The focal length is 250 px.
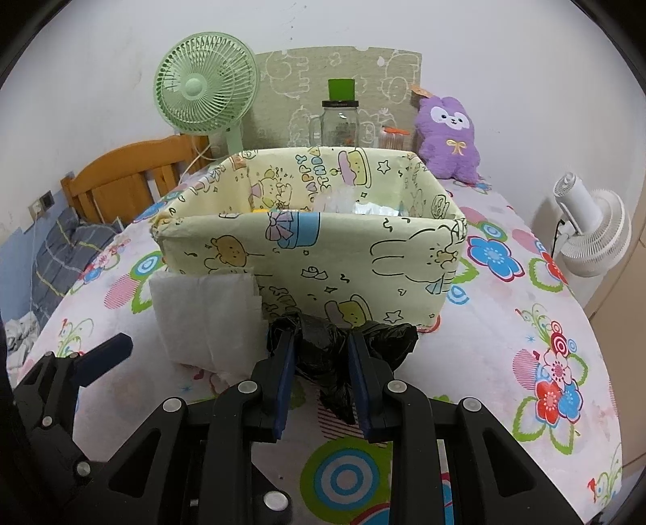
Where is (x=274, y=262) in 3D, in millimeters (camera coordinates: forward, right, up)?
(139, -26, 8)

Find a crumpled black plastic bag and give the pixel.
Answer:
(318, 355)

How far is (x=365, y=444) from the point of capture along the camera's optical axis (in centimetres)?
12.3

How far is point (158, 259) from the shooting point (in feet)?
0.888

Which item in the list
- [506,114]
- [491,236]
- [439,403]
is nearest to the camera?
[439,403]

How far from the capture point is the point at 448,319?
18.7 centimetres

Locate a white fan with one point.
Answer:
[593,230]

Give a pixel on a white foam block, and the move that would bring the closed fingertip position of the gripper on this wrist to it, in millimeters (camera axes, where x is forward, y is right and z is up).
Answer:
(206, 319), offset (7, -70, 11)

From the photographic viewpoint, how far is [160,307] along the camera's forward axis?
142 millimetres

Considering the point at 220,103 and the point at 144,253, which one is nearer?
the point at 144,253

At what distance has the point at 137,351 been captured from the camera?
17.1 centimetres

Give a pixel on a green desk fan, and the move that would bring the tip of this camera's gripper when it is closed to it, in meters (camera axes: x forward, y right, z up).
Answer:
(206, 96), offset (0.182, -0.198, 0.346)

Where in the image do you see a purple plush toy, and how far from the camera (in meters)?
(448, 133), 0.387 meters

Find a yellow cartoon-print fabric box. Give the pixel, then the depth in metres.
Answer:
[363, 259], 0.134 metres

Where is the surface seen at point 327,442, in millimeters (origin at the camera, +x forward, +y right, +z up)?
(126, 4, -99)

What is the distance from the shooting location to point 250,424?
6.4 cm

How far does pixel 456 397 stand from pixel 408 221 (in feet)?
0.402

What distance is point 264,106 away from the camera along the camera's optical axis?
1.662 feet

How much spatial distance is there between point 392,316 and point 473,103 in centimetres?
60.4

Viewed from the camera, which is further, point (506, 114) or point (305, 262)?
point (506, 114)

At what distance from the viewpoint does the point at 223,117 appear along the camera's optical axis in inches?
14.19

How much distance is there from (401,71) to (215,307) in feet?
1.998

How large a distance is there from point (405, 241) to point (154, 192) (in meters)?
0.900
